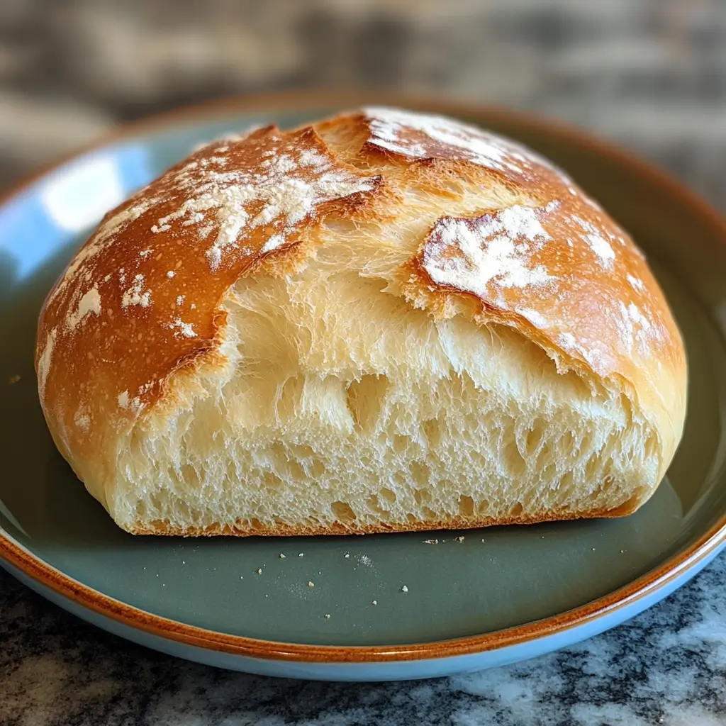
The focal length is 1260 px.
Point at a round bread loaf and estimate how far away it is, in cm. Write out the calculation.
Location: (362, 338)
Edges: (40, 338), (680, 338)
Span in the image = 680 - 40 = 640 px
True span ≈ 16.5 cm
Depth = focal length * true span / span in the image = 1260 * 16.5 / 640 = 32.5 cm
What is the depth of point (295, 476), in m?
0.330
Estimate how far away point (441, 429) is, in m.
0.326
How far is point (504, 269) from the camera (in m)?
0.320
